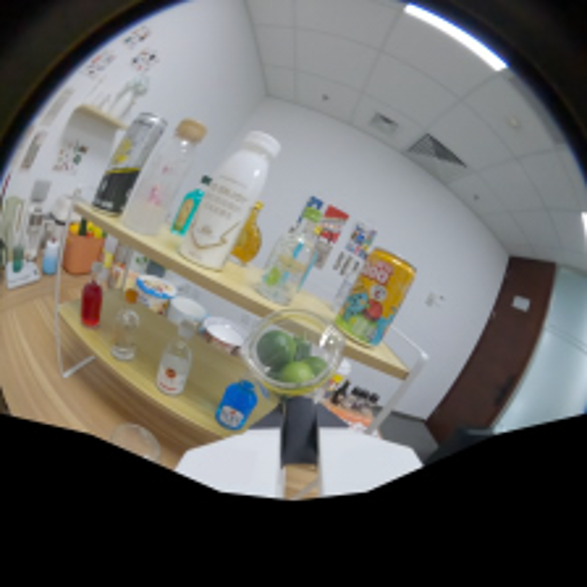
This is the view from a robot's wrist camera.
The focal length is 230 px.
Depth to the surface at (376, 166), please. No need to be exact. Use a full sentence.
As far as I can tell, the surface at (376, 166) is 1.85 m from the camera.
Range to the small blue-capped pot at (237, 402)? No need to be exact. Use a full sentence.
The distance from the camera to the small blue-capped pot at (237, 402) comes out to 0.23 m.
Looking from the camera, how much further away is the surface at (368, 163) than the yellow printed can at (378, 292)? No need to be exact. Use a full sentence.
Taking the yellow printed can at (378, 292) as the reference, the surface at (368, 163) is farther away by 1.64 m.
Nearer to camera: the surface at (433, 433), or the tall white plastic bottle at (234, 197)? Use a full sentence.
Of the two, the surface at (433, 433) and the tall white plastic bottle at (234, 197), the one nearest the camera is the tall white plastic bottle at (234, 197).
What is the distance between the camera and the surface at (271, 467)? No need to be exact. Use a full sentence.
The scene depth at the surface at (271, 467) is 0.07 m.
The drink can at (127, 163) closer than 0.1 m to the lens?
No.
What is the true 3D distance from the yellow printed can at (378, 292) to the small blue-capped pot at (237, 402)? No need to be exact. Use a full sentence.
Between the yellow printed can at (378, 292) and the small blue-capped pot at (237, 402), the distance is 0.19 m.
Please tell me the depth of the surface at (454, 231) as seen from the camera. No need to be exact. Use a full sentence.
The surface at (454, 231) lies at roughly 1.94 m from the camera.
